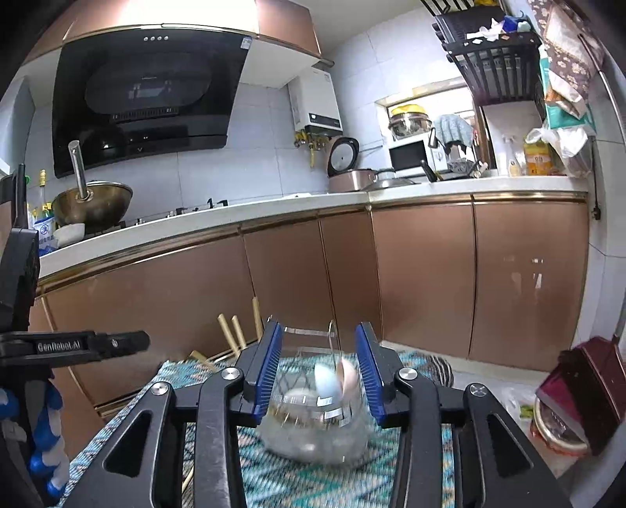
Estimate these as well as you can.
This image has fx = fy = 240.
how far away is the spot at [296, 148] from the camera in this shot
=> 1407 mm.
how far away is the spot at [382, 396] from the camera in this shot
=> 72 mm.
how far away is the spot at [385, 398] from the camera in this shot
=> 71 mm.
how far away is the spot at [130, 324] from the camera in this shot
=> 424 mm.
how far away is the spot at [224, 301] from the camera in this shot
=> 598 mm.
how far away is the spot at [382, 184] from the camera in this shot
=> 1010 mm.
